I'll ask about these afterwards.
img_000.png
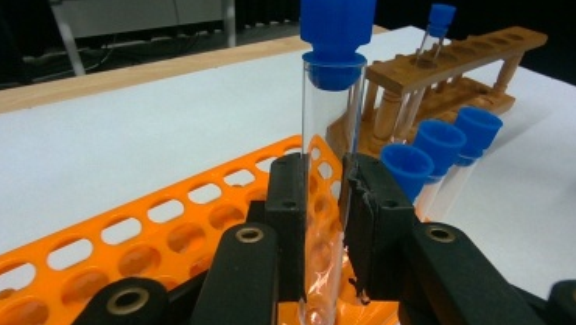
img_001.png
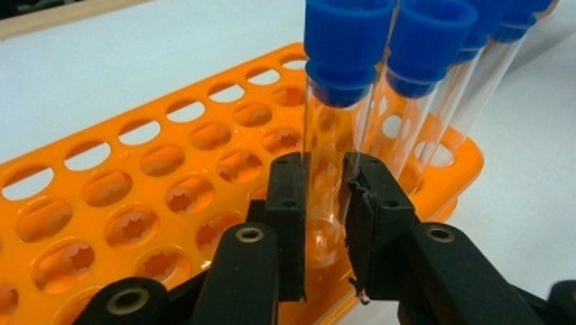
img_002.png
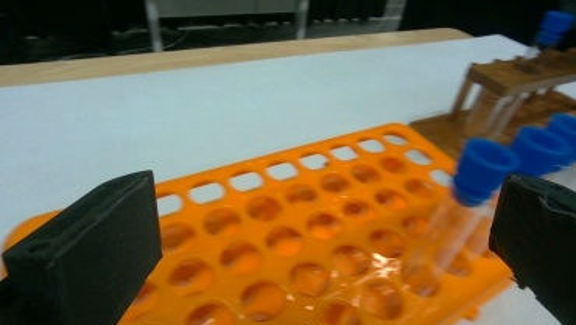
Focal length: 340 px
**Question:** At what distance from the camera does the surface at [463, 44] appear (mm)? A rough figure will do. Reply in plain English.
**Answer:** Roughly 550 millimeters.

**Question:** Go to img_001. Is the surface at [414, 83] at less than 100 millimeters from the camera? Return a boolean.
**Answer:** True

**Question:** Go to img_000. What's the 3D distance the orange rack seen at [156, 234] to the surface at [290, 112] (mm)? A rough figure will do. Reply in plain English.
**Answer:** Looks like 221 millimeters.

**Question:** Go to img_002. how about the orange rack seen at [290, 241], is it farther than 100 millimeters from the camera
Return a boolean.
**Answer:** True

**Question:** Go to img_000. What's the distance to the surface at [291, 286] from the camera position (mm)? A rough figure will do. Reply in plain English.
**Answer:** The depth is 81 millimeters.

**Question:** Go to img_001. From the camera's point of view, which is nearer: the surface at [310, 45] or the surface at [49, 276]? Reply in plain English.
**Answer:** The surface at [310, 45] is closer.

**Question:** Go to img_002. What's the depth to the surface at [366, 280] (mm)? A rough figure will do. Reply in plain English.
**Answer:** 147 millimeters.

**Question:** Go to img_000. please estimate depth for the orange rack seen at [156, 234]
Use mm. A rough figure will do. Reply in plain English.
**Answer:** Around 163 millimeters.

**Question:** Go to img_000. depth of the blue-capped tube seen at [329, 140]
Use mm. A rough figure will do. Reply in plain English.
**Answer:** Close to 75 millimeters.

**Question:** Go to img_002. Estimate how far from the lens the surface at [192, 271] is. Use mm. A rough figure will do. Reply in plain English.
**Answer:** Estimated at 147 millimeters.

